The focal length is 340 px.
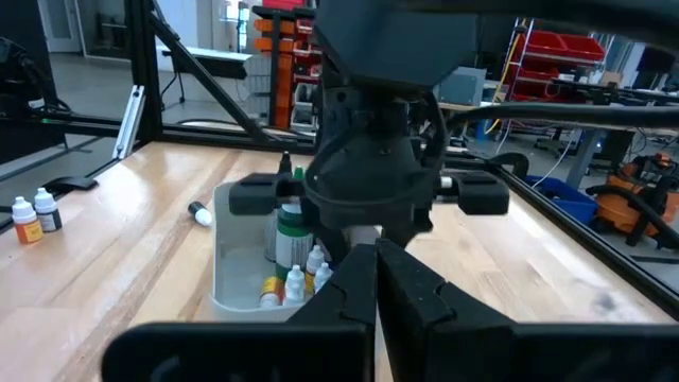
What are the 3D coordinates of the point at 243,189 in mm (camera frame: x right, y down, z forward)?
(-66, -1, 234)

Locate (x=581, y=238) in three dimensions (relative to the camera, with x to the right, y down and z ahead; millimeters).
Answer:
(352, 70, 505)

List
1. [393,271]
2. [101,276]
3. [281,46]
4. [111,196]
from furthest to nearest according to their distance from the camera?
[281,46]
[111,196]
[101,276]
[393,271]

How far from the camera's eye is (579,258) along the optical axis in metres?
0.46

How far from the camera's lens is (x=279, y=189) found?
0.24 metres

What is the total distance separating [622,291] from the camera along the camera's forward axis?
405mm

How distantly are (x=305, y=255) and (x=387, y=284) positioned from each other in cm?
23.7

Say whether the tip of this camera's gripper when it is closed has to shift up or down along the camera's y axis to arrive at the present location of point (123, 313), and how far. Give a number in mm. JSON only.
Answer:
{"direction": "down", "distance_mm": 84}

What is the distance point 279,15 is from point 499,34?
2341 mm

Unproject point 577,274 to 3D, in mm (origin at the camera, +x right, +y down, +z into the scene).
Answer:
(293, 104, 427)

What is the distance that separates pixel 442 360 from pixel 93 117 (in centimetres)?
82.3

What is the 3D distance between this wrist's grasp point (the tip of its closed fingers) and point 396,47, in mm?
77

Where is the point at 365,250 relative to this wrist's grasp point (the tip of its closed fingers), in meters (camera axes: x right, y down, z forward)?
(-0.004, -0.002, -0.013)

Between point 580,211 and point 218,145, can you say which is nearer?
point 218,145

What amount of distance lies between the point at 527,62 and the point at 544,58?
162 mm

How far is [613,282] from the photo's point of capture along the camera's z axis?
1.376 feet

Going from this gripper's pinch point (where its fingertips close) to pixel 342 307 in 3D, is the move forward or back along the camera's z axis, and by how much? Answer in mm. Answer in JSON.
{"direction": "back", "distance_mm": 45}

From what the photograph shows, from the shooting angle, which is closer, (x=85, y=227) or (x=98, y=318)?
(x=98, y=318)

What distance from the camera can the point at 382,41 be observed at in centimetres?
13.1

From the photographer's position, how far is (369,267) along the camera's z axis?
84mm

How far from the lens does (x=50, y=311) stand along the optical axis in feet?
0.92

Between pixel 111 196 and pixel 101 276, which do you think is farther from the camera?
pixel 111 196

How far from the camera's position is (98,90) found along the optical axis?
3.04 m

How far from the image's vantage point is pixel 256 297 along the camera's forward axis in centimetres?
31.9

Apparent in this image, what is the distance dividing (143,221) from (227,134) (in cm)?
34.3

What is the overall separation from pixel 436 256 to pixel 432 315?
0.38m

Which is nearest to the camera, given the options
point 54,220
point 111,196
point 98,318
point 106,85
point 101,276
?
point 98,318
